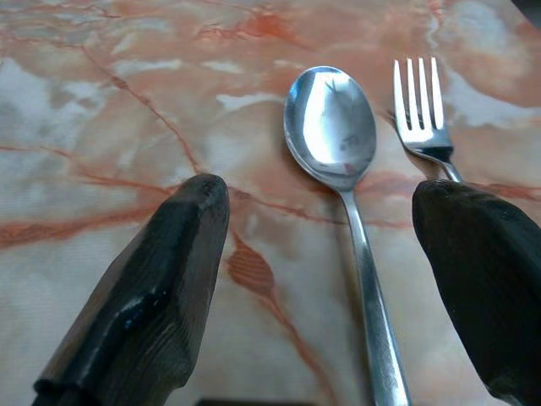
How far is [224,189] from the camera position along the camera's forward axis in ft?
0.327

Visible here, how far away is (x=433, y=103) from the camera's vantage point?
0.170 metres

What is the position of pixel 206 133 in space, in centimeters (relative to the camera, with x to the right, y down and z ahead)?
(-3.0, -3.1, 16.1)

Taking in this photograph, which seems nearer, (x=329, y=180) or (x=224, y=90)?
(x=329, y=180)

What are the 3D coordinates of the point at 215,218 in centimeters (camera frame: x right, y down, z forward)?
(-1.3, 0.5, 8.3)

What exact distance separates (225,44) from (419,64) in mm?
112

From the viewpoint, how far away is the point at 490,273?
66 millimetres

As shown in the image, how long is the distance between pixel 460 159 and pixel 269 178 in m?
0.085

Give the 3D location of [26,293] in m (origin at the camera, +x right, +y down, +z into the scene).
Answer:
(-0.082, 0.032, 0.116)

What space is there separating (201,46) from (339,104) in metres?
0.099

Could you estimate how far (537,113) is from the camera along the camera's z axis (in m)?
0.169

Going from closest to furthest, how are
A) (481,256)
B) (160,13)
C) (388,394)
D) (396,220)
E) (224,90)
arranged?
(481,256), (388,394), (396,220), (224,90), (160,13)

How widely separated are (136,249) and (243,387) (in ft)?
0.203

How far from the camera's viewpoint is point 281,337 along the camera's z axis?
10.9cm

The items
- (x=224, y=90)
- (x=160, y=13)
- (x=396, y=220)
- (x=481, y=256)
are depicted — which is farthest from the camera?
(x=160, y=13)

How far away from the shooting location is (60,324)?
11.0 cm

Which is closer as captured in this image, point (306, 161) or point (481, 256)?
point (481, 256)

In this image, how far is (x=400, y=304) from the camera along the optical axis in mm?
114

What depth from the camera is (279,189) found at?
0.142 metres

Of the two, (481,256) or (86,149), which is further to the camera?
(86,149)

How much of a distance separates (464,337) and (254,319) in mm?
61

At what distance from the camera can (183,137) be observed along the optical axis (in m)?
0.159

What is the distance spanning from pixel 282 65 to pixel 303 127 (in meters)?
0.058
